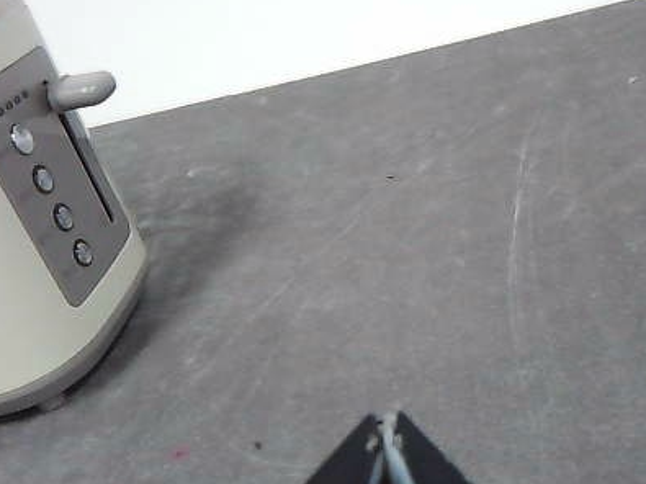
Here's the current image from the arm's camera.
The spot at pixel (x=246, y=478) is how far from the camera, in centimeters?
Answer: 30.7 cm.
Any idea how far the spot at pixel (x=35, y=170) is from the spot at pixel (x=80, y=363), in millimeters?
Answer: 98 mm.
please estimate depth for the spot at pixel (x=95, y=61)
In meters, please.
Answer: 0.801 m.
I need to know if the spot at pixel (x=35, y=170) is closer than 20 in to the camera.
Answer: Yep.
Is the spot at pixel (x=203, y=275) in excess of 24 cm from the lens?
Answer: Yep.
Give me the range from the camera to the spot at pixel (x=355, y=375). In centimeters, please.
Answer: 34.5 cm.
